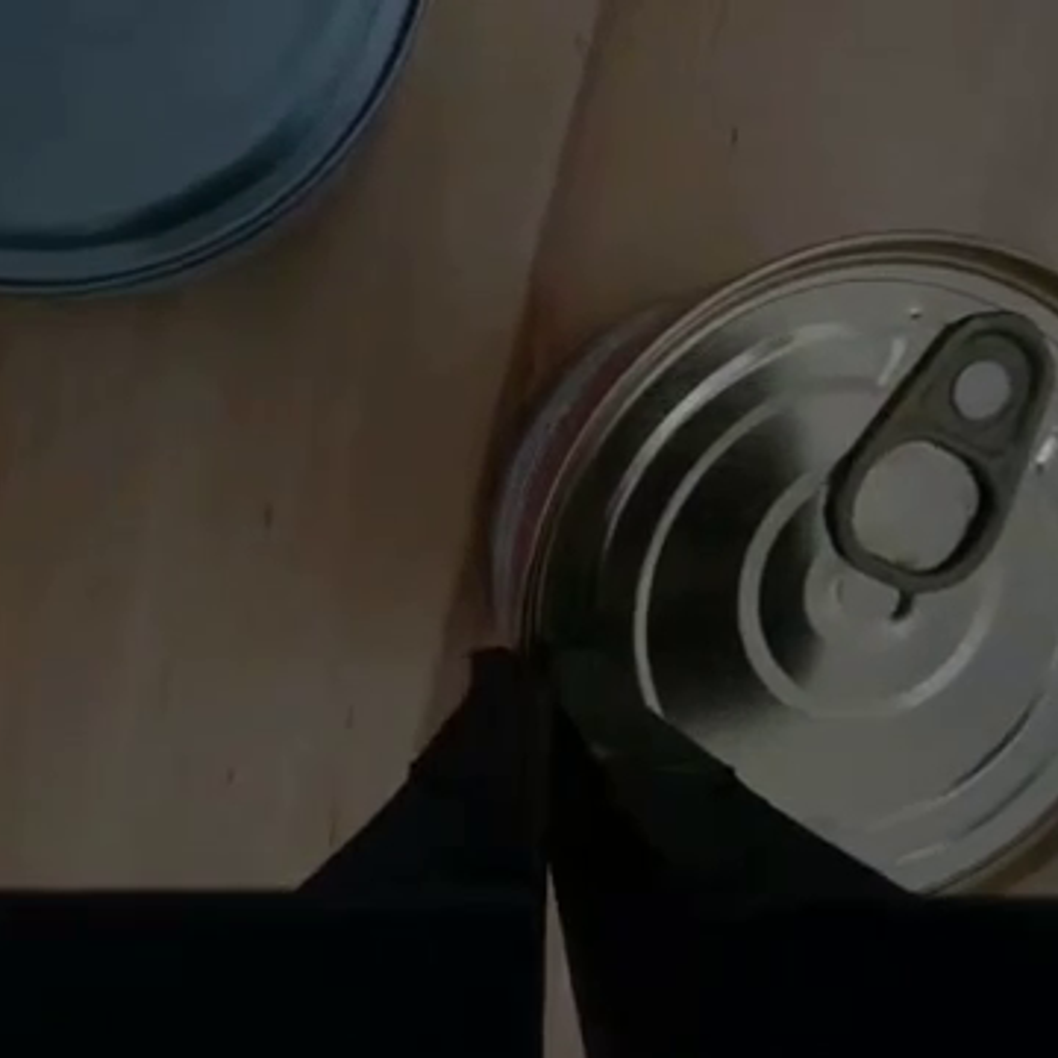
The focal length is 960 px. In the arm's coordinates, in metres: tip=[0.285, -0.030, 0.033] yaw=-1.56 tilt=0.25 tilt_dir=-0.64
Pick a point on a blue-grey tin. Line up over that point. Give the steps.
Blue-grey tin: at (7, 133)
Where the gripper would land: (504, 630)
Gap right in the image ≈ -0.055 m
Gap up in the image ≈ 0.061 m
Image right, in the arm's axes = (cos(yaw), sin(yaw)) = (cos(-1.56), sin(-1.56)) = (0.011, -1.000)
Image up, in the arm's axes = (-sin(yaw), cos(yaw)) = (1.000, 0.011)
Move = gap right × image right + gap up × image up = -0.055 × (0.011, -1.000) + 0.061 × (1.000, 0.011) = (0.060, 0.056) m
Target = tip + move = (0.285, -0.030) + (0.060, 0.056) = (0.345, 0.026) m
Distance to move = √(0.060² + 0.056²) = 0.082 m
Lined up before moving (within 0.02 m)? 0.082 ≥ 0.02, so no
